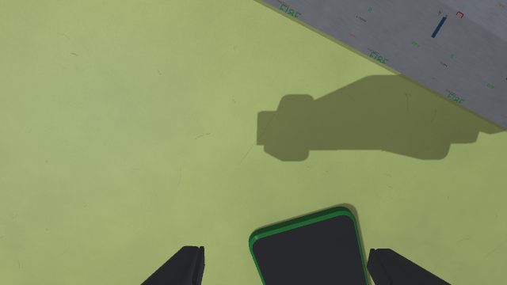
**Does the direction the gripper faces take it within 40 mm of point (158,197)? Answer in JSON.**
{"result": false}

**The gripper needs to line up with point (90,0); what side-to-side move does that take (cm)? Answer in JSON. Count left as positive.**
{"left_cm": 8.8}

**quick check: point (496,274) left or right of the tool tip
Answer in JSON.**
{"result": "right"}

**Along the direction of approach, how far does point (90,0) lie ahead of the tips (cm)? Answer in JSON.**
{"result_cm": 6.8}

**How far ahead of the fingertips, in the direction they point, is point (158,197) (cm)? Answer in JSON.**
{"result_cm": 6.8}

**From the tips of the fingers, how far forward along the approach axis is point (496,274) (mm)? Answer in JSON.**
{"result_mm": 79}

